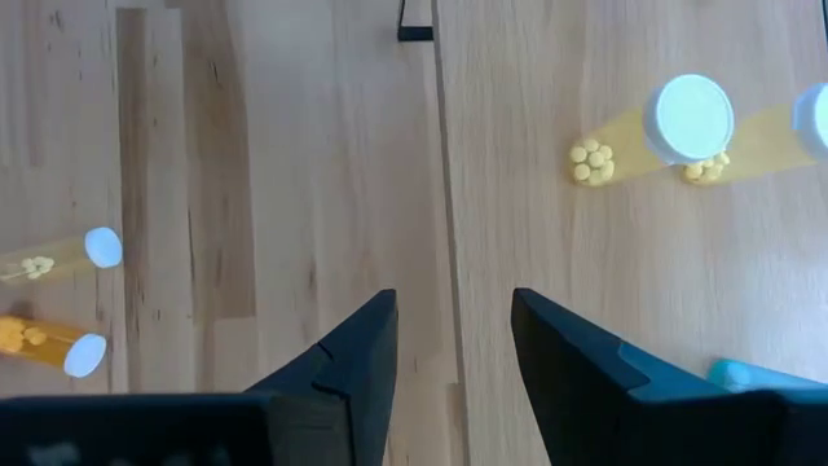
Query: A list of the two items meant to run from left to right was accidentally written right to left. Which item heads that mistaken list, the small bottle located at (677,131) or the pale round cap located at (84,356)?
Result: the small bottle
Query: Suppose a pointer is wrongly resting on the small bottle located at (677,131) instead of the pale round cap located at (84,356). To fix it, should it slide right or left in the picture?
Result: left
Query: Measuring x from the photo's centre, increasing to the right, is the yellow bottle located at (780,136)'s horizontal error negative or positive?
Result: positive
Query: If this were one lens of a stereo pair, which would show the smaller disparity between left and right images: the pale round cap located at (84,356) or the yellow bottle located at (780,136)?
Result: the pale round cap
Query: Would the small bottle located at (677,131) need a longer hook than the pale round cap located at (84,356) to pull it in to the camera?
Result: no
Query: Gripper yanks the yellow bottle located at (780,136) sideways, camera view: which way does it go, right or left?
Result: left
